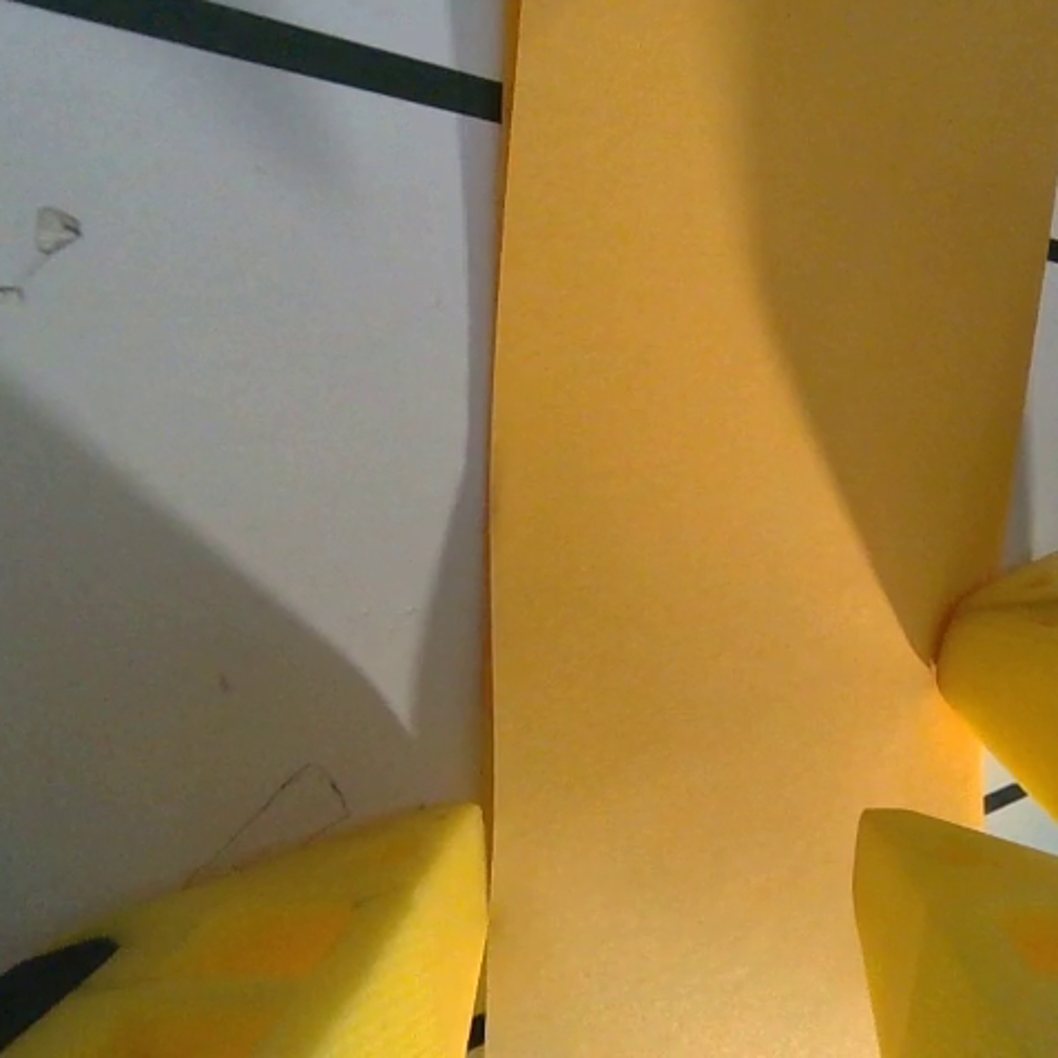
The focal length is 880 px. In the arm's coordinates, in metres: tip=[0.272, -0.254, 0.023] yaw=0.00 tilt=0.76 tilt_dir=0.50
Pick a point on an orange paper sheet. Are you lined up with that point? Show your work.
Orange paper sheet: at (780, 200)
Spot straight below the gripper: (593, 808)
Offset right in the picture: about 0.028 m
Offset up in the picture: about 0.074 m
Picture right, in the arm's axes = (cos(yaw), sin(yaw)) = (cos(0.00), sin(0.00)) = (1.000, 0.000)
Picture up, in the arm's axes = (-sin(yaw), cos(yaw)) = (0.000, 1.000)
Move = offset right * picture right + offset up * picture up = 0.028 * (1.000, 0.000) + 0.074 * (0.000, 1.000) = (0.028, 0.074) m
Goal = tip + move = (0.272, -0.254) + (0.028, 0.074) = (0.300, -0.180) m
Length of the move = sqrt(0.028^2 + 0.074^2) = 0.079 m
Lined up (within 0.02 m)? 0.079 >= 0.02, so no
